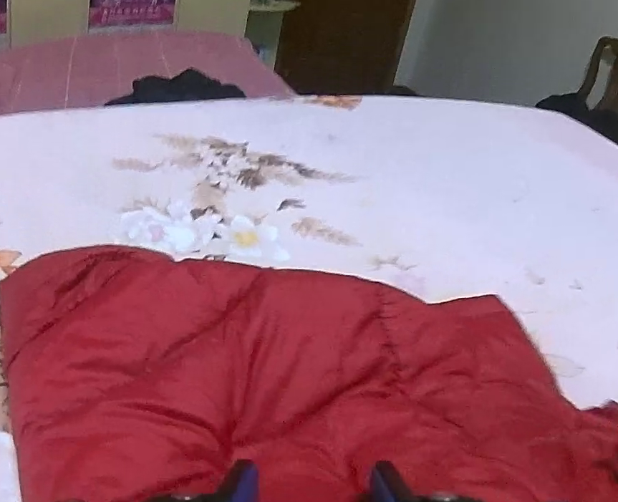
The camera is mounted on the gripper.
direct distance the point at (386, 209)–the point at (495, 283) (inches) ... 4
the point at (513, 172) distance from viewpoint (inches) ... 22
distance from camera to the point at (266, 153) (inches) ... 19
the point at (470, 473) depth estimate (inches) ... 6
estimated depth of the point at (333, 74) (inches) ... 123
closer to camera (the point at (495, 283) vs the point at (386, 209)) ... point at (495, 283)
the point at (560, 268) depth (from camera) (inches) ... 16
